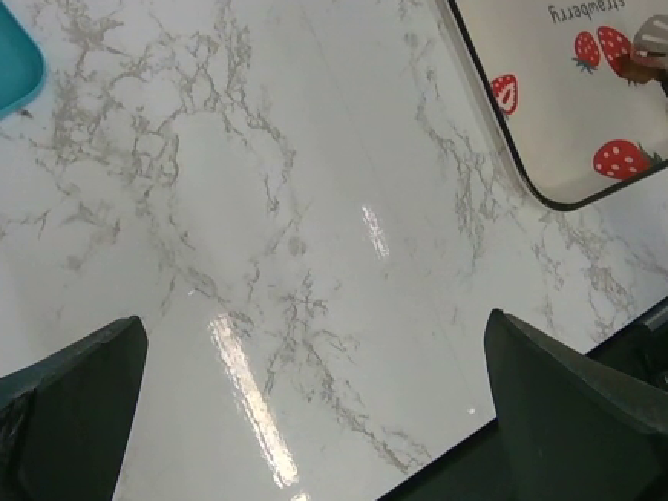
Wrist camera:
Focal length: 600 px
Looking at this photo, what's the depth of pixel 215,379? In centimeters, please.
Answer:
35.0 cm
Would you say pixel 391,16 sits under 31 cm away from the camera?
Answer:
no
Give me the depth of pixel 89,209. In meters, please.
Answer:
0.335 m
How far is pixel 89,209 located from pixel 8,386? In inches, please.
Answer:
10.2 in
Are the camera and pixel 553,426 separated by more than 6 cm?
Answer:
yes
